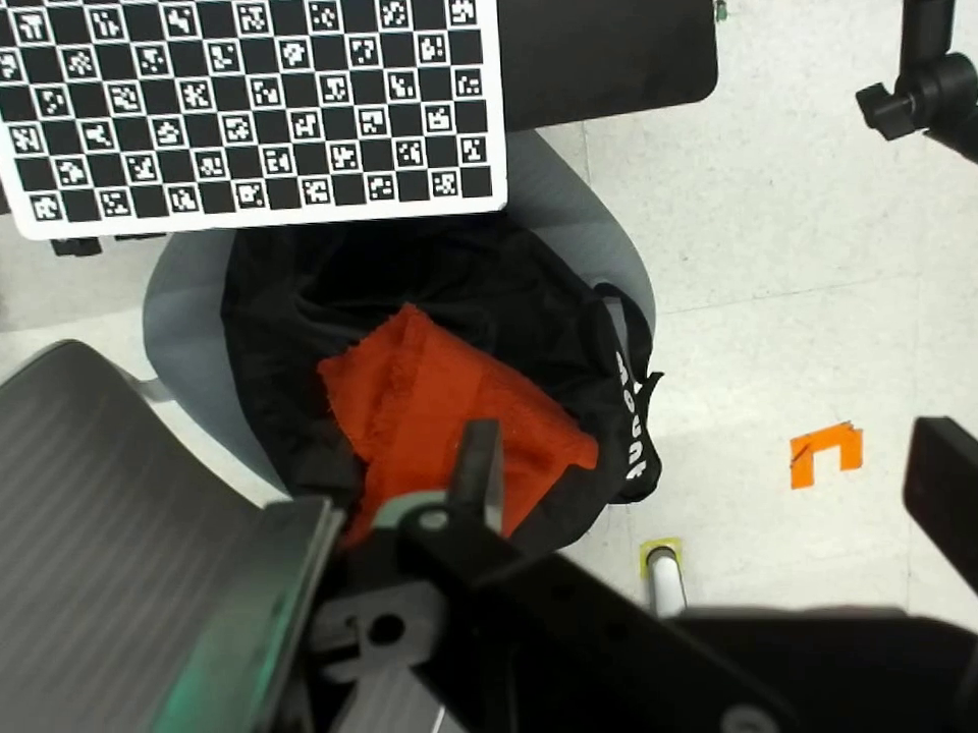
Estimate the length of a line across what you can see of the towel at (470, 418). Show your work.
Actual span ≈ 18.2 cm
Edges: (347, 437), (558, 405)
Span in pixels = √((558 - 347)² + (437 - 405)²) = 213 px
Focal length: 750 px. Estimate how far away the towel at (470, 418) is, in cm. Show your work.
Depth = focal length · actual span / span in pixels = 750 · 18.2 / 213 = 64.1 cm
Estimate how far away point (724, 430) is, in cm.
152.5
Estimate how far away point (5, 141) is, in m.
0.46
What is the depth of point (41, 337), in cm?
124.9
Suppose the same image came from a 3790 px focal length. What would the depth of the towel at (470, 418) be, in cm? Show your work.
Depth = focal length · actual span / span in pixels = 3790 · 18.2 / 213 = 323.8 cm
